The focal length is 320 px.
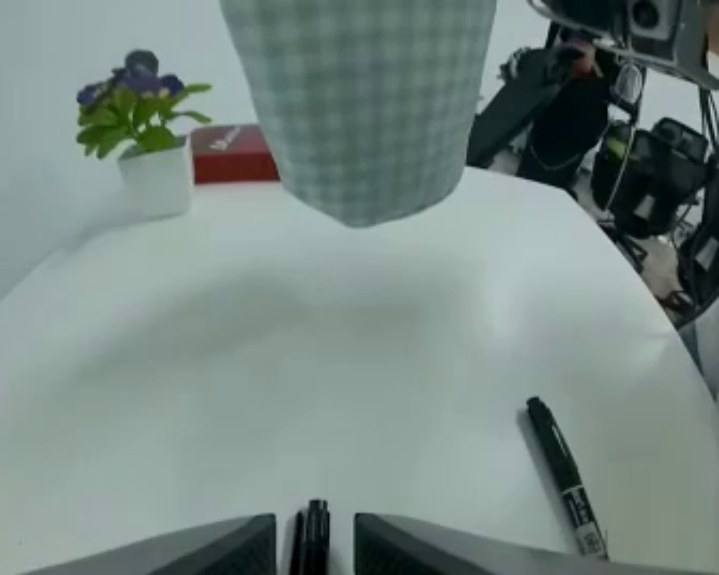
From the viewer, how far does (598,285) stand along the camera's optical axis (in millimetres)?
286

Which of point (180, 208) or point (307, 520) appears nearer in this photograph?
point (307, 520)

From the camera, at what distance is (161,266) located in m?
0.23

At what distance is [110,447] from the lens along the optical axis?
112mm

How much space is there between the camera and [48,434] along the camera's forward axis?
0.355 feet

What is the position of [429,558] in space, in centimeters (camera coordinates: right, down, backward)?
(2.0, 6.6, -6.3)

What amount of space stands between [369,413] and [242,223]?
216 millimetres

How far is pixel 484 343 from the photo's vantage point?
0.20m

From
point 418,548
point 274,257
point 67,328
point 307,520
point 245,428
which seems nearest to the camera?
point 418,548

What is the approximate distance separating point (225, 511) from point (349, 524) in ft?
0.17

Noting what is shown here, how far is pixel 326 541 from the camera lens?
9.6cm

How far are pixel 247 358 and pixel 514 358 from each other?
6.38 inches

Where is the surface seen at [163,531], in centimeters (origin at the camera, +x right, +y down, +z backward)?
(-7.6, 9.4, -8.9)

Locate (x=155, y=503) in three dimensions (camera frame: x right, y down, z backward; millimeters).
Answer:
(-84, 87, -97)

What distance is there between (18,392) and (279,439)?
166 millimetres

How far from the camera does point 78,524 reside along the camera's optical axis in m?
0.08

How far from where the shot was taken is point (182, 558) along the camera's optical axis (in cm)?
5.3

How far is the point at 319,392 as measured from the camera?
156mm

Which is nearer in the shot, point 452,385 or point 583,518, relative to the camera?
point 583,518

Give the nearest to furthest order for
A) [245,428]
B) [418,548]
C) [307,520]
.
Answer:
[418,548], [307,520], [245,428]

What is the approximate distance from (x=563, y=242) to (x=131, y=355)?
16.29 inches

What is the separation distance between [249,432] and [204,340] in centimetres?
6.8

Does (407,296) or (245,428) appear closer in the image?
(245,428)
